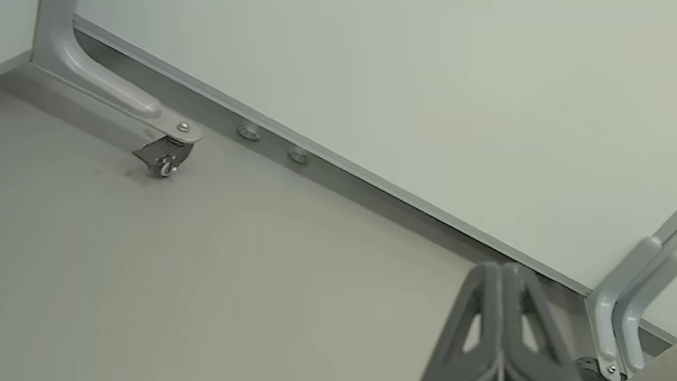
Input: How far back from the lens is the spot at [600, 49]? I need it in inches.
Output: It's roughly 29.3 inches from the lens.
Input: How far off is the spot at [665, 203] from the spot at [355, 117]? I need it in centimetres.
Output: Straight line: 52.9 centimetres.
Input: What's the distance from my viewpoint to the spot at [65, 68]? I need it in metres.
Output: Roughly 0.781 metres.
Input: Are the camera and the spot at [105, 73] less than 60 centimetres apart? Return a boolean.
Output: False
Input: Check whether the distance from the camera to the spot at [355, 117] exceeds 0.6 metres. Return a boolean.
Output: True
